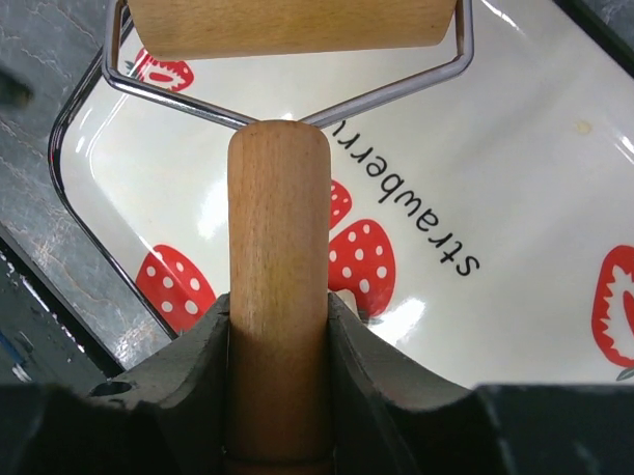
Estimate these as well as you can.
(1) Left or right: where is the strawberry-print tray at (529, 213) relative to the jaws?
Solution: right
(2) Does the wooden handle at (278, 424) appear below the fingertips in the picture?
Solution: yes
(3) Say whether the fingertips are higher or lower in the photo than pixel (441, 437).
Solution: higher
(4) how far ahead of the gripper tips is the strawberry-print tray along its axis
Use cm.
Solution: 6.5
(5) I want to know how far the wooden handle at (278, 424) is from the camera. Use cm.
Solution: 10.5
